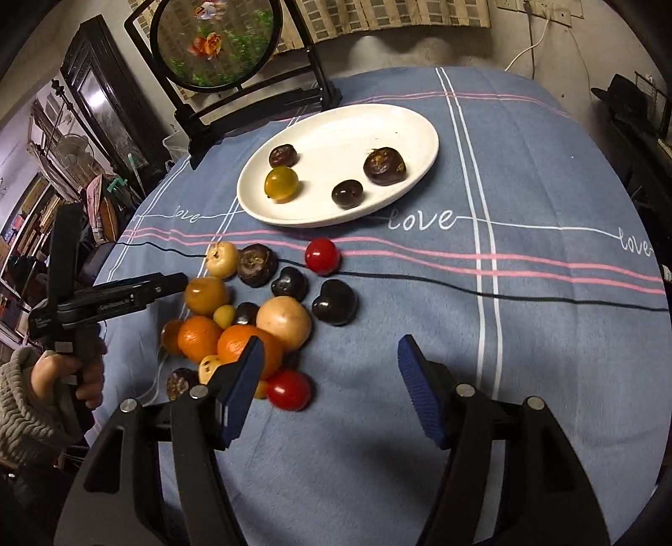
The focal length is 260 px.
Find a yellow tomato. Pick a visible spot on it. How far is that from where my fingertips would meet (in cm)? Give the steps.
Where the fingertips would meet: pixel (335, 345), depth ≈ 12.9 cm
Yellow tomato: pixel (281, 183), depth ≈ 27.6 cm
Forward = object depth − fingertip depth = 27.6 − 12.9 = 14.7 cm
Right of the fingertips ≈ -5.9 cm
Down from the fingertips ≈ -13.9 cm
Total distance = √(forward² + right² + down²) = √(14.7² + (-5.9)² + (-13.9)²) = 21.1 cm
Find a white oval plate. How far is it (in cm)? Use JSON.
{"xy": [336, 130], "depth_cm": 35.1}
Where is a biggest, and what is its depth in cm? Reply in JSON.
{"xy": [384, 166], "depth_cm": 24.4}
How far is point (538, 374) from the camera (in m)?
0.121
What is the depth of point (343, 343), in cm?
19.1
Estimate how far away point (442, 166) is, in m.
0.249
